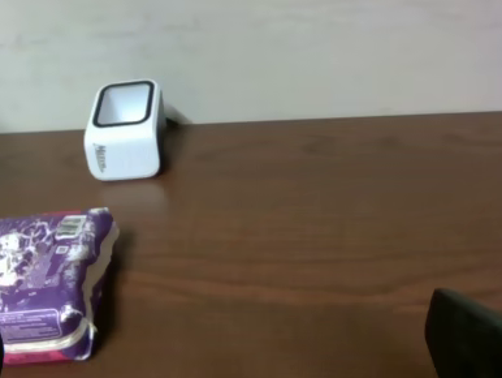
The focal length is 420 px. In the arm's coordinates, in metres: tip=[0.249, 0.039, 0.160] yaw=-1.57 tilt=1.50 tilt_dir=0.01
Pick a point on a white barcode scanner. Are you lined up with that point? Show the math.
White barcode scanner: pixel (125, 125)
Spot straight below the gripper: below the picture
Error right in the picture ≈ -0.104 m
Error up in the picture ≈ 0.400 m
Picture right, in the arm's axes = (cos(yaw), sin(yaw)) = (cos(-1.57), sin(-1.57)) = (0.001, -1.000)
Picture up, in the arm's axes = (-sin(yaw), cos(yaw)) = (1.000, 0.001)
Move = error right × picture right + error up × picture up = -0.104 × (0.001, -1.000) + 0.400 × (1.000, 0.001) = (0.400, 0.104) m
New position = tip + move = (0.249, 0.039) + (0.400, 0.104) = (0.649, 0.143) m
Length of the move = √(0.400² + 0.104²) = 0.413 m
Lined up (within 0.02 m)? 0.413 ≥ 0.02, so no
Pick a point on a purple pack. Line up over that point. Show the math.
Purple pack: pixel (25, 265)
Spot straight below the gripper: below the picture
Error right in the picture ≈ -0.142 m
Error up in the picture ≈ 0.170 m
Picture right, in the arm's axes = (cos(yaw), sin(yaw)) = (cos(-1.57), sin(-1.57)) = (0.001, -1.000)
Picture up, in the arm's axes = (-sin(yaw), cos(yaw)) = (1.000, 0.001)
Move = error right × picture right + error up × picture up = -0.142 × (0.001, -1.000) + 0.170 × (1.000, 0.001) = (0.170, 0.142) m
New position = tip + move = (0.249, 0.039) + (0.170, 0.142) = (0.419, 0.181) m
Length of the move = √(0.170² + 0.142²) = 0.222 m
Lined up already (within 0.02 m)? 0.222 ≥ 0.02, so no
